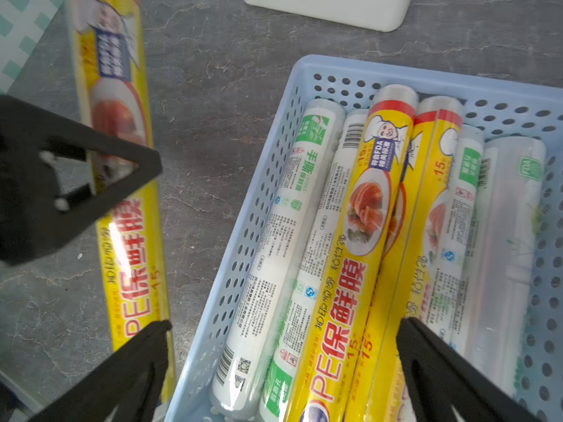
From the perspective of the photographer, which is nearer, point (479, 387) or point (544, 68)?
point (479, 387)

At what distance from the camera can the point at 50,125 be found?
0.104 m

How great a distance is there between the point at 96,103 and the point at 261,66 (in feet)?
0.862

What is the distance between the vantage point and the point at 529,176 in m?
0.205

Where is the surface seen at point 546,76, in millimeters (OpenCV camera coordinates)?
(307, -145, 270)

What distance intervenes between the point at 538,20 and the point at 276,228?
404mm

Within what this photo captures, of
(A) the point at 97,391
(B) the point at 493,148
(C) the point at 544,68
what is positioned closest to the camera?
(A) the point at 97,391

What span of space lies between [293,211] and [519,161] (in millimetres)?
207

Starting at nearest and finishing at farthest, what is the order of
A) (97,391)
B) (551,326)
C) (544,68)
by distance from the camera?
(97,391)
(551,326)
(544,68)

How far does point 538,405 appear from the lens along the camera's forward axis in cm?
16.9

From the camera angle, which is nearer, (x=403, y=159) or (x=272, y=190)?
(x=403, y=159)

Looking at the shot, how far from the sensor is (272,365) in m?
0.219

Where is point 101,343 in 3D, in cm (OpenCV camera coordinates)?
(-22.4, 15.3, 29.6)

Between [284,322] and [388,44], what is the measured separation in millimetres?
356

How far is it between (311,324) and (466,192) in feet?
0.576

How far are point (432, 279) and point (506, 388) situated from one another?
0.091 m

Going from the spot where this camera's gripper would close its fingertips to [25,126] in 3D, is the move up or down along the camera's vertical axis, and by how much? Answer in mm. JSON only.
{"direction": "up", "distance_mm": 81}

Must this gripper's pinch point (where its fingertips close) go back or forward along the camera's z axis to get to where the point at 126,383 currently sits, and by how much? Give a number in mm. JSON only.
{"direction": "back", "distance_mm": 24}

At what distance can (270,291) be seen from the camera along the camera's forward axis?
0.740 ft

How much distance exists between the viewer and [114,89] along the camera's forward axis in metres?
0.150

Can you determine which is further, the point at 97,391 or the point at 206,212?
the point at 206,212

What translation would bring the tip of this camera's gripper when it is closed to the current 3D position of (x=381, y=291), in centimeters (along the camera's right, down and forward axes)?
(7.6, 0.8, 8.5)

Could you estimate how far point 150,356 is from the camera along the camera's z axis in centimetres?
8.4

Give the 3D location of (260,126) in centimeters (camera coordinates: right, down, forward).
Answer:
(-3.0, -11.0, 32.9)

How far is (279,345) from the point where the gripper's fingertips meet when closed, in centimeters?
14.2

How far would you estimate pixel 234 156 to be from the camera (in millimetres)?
324

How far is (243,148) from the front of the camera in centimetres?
32.5
